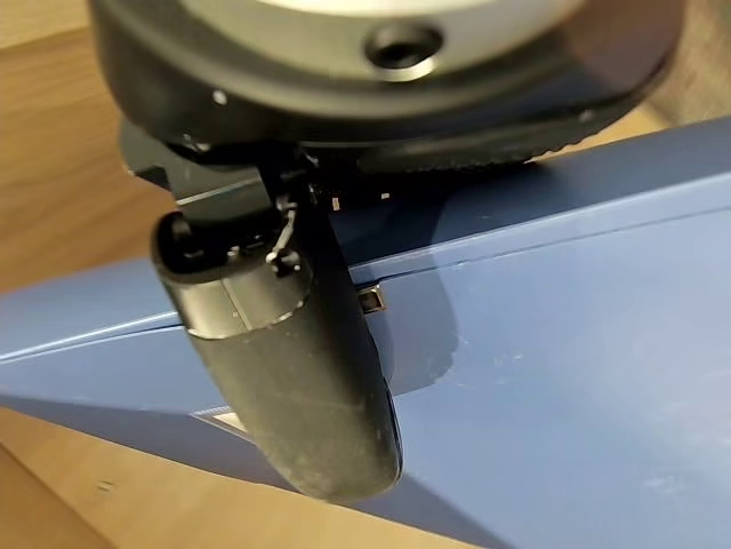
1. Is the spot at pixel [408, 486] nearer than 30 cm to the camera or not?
Yes.
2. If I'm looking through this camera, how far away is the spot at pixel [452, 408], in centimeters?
11.9 cm, roughly.
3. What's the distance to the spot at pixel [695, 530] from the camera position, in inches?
6.6 in from the camera.
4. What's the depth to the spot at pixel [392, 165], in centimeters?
Roughly 6.6 cm.
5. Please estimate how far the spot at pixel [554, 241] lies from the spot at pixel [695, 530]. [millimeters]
My estimate is 196 mm.
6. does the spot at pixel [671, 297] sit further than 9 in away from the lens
No.
